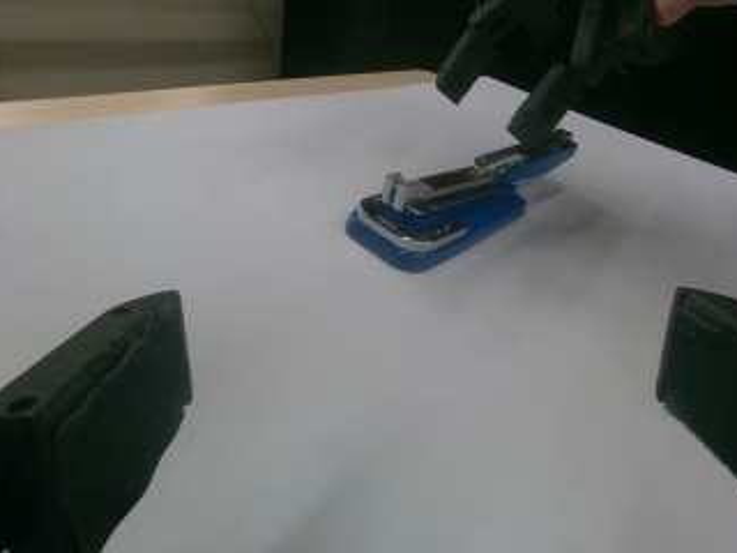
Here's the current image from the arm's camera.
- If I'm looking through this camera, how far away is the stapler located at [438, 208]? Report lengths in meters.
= 0.284
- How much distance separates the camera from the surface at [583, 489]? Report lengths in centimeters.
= 17.8
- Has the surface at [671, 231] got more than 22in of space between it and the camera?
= No.
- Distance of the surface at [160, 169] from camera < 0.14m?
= No.
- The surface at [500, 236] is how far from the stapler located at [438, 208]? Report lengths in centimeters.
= 5.9
